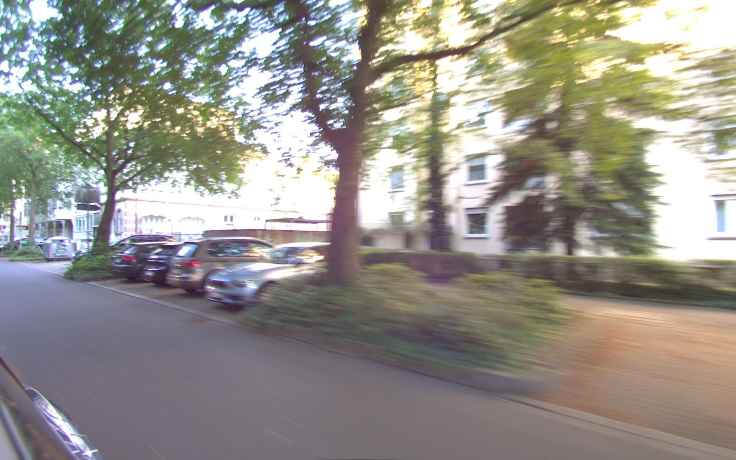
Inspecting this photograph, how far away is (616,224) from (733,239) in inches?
237

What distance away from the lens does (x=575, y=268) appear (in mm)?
9718

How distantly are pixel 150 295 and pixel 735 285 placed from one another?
13941 mm

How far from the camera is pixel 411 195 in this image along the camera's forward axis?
14439 mm

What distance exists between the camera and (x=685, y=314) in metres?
7.03

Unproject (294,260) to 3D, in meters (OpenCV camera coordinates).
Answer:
(-1.87, 0.86, 10.66)

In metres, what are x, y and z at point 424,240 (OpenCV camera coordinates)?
(3.73, 0.68, 23.01)

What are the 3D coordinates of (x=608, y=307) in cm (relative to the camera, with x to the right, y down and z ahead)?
(507, 158, 790)

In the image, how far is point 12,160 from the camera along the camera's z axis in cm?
2733

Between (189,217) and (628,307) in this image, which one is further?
(189,217)

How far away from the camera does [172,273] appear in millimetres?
10344

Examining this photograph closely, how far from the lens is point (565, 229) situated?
520 inches

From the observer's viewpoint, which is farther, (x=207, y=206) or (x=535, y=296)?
(x=207, y=206)

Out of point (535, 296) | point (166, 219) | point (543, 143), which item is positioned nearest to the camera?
point (535, 296)

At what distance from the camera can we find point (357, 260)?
6.52m

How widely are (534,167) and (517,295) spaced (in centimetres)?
735

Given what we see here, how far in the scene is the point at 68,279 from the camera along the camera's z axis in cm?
1468

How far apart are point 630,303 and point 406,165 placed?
714 centimetres

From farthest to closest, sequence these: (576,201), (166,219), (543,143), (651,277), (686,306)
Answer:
(166,219) → (543,143) → (576,201) → (651,277) → (686,306)

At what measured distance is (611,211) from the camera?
38.6 ft

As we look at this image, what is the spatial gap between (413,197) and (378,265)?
6156mm

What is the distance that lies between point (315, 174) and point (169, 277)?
18.1ft

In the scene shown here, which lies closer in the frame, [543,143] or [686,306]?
[686,306]
